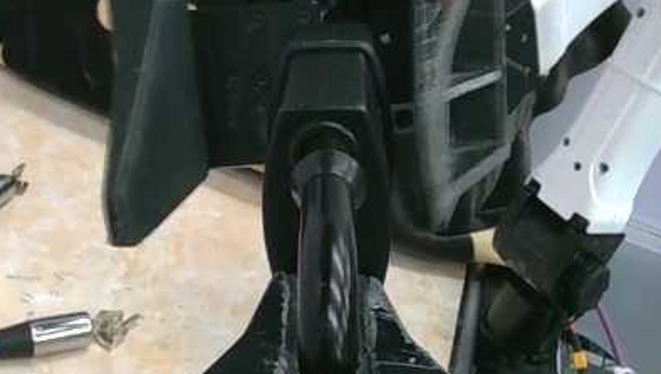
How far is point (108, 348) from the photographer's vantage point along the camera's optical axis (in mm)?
513

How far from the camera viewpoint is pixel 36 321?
489mm

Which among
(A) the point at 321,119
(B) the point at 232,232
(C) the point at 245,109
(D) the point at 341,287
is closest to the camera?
(D) the point at 341,287

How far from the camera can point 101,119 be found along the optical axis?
0.762 metres

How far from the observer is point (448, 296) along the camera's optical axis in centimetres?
66.8

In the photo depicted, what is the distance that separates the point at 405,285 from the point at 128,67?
1.689 feet

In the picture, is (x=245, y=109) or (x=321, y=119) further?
(x=245, y=109)

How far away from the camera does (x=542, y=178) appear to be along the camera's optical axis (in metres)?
0.542

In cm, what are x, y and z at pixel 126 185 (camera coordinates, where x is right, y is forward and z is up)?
(-4.4, 15.7, 0.0)

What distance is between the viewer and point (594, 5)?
374 mm

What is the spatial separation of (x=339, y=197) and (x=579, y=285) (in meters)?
0.447

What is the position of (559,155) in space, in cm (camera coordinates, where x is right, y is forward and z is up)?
(16.8, 53.3, 2.3)

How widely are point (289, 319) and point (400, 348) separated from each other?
0.025 meters

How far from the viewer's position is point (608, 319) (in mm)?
700

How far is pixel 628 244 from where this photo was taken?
2.754 feet

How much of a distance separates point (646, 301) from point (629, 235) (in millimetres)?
120

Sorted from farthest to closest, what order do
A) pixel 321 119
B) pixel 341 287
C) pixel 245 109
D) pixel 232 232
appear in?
pixel 232 232 → pixel 245 109 → pixel 321 119 → pixel 341 287

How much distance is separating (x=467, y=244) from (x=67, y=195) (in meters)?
0.371

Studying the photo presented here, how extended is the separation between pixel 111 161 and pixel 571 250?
43.0 centimetres

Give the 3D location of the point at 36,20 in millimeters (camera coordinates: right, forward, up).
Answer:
(-300, 738, 169)

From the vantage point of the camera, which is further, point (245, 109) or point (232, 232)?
point (232, 232)

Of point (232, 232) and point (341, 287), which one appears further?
point (232, 232)

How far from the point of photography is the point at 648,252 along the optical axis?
2.737 ft
